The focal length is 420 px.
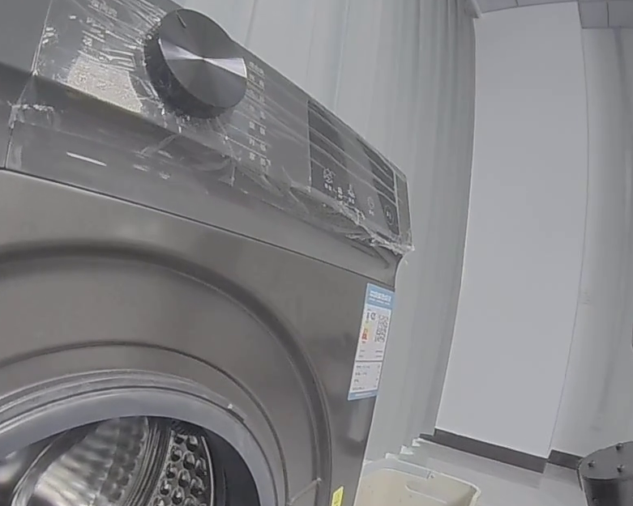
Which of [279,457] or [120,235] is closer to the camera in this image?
[120,235]

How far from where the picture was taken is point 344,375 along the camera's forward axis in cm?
36.5

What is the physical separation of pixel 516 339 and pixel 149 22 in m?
2.604

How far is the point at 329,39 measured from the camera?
1333mm

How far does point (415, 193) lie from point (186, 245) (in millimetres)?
1813

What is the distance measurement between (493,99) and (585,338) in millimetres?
1625

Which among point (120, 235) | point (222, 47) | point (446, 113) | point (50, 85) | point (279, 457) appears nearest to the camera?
point (50, 85)

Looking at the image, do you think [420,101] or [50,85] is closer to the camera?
[50,85]

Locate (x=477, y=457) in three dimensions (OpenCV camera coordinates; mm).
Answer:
(1023, 1206, 2320)

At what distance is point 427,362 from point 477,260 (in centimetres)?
76.6

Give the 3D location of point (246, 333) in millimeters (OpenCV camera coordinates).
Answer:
(-46, 54, 276)

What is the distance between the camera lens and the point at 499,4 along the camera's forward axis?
2841 millimetres

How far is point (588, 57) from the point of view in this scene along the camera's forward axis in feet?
8.479

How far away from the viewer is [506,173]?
2.617 metres

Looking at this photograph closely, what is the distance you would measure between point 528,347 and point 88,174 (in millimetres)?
2626

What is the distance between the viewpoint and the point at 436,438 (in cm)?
248.2

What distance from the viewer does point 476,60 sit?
285.8 centimetres

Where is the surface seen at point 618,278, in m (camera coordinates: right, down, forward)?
(1.841, 0.088, 2.317)

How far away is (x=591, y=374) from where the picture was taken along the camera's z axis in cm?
228.0

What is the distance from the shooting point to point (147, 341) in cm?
21.6

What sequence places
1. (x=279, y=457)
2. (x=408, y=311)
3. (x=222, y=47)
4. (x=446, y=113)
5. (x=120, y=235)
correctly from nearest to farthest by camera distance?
(x=120, y=235)
(x=222, y=47)
(x=279, y=457)
(x=408, y=311)
(x=446, y=113)

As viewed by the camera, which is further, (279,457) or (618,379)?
(618,379)

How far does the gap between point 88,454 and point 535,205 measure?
2.684 m
